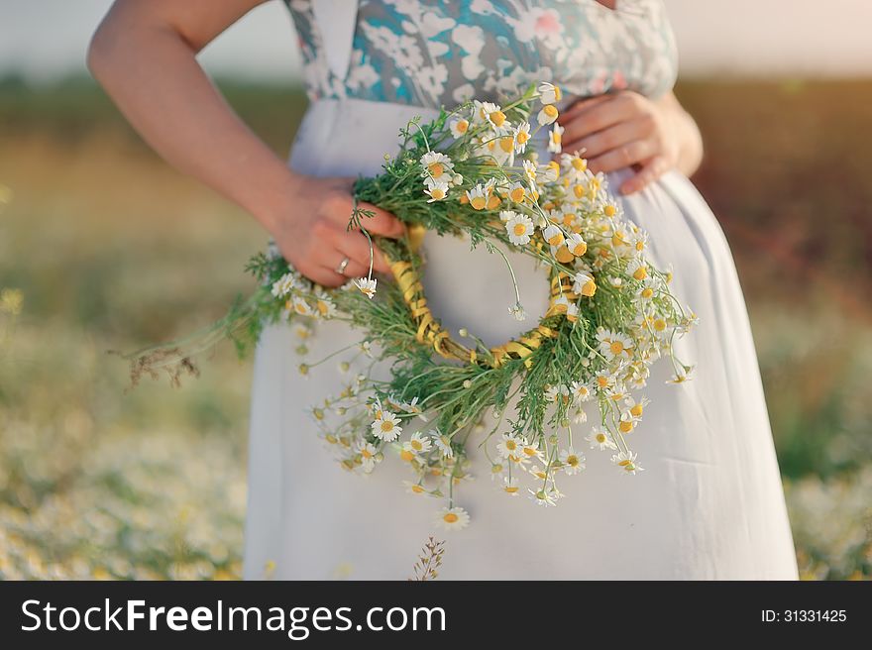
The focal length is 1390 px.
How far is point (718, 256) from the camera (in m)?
1.30
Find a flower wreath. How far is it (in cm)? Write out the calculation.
Pixel: (469, 373)
Endpoints: (409, 491), (556, 87)
Span in pixels = sqrt((556 - 409)^2 + (491 - 87)^2) = 430 px
Physical span ≈ 37.0 cm
Distance from the camera = focal length * physical span / span in pixels = 1390 * 37.0 / 430 = 119.6 cm
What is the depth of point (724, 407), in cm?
125.8
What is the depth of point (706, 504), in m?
1.24
